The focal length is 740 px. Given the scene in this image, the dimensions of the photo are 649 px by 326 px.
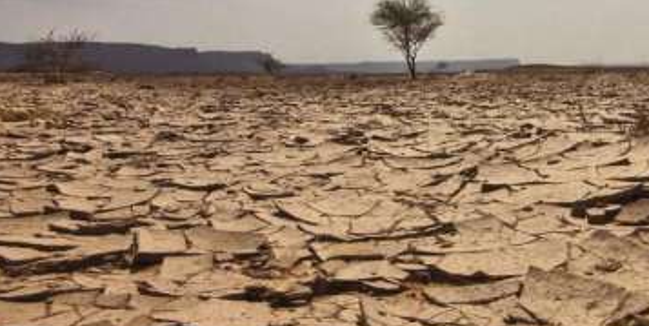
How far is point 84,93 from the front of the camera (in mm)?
11354

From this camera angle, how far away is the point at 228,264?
244 centimetres

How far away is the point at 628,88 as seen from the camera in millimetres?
8313

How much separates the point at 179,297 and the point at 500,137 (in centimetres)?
268

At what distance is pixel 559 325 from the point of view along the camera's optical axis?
1703mm

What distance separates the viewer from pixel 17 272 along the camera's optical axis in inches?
96.6

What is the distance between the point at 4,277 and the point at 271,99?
726cm

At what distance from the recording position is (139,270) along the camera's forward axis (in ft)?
8.09

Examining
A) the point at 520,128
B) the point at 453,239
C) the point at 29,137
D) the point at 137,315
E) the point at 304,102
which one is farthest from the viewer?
the point at 304,102

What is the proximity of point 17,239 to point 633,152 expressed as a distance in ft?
8.32

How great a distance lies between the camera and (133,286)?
2284 millimetres

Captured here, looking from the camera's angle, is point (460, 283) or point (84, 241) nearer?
point (460, 283)

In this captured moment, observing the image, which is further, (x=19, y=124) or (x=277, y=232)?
(x=19, y=124)

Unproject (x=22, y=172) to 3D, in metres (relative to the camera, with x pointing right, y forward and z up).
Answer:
(-1.48, 4.08, -0.05)

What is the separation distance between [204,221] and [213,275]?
677 millimetres

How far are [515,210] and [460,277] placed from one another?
707mm

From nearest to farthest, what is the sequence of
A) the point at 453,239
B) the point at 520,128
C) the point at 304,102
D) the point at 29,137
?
the point at 453,239, the point at 520,128, the point at 29,137, the point at 304,102

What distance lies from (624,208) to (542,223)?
33cm

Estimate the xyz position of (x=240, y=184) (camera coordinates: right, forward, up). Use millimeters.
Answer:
(-374, 3623, -103)

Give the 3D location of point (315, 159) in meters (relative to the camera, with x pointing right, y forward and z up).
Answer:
(-0.03, 4.21, 0.02)

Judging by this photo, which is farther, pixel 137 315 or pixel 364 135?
pixel 364 135

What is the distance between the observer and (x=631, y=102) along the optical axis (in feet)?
19.9

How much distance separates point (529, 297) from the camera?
6.20 ft
